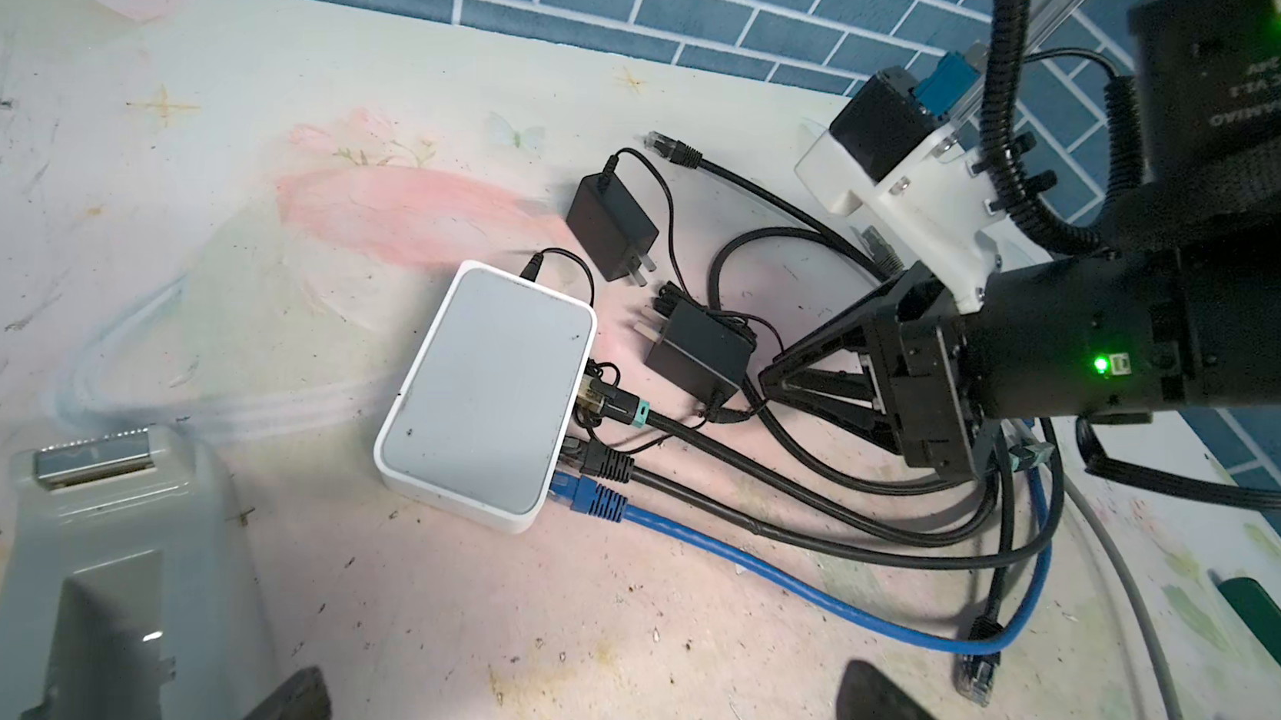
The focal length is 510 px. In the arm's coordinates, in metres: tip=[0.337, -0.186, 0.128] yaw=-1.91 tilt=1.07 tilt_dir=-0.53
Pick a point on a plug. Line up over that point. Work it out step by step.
Plug: pixel (607, 218)
Where the gripper would land: (463, 719)
Offset right in the image ≈ 0.052 m
Offset up in the image ≈ 0.232 m
Image right, in the arm's axes = (cos(yaw), sin(yaw)) = (cos(-1.91), sin(-1.91)) = (-0.333, -0.943)
Image up, in the arm's axes = (-sin(yaw), cos(yaw)) = (0.943, -0.333)
Move = offset right × image right + offset up × image up = 0.052 × (-0.333, -0.943) + 0.232 × (0.943, -0.333) = (0.201, -0.126) m
Goal = tip + move = (0.337, -0.186) + (0.201, -0.126) = (0.538, -0.312) m
Length of the move = √(0.201² + (-0.126)²) = 0.237 m
Lined up before the move (within 0.02 m)? 0.237 ≥ 0.02, so no
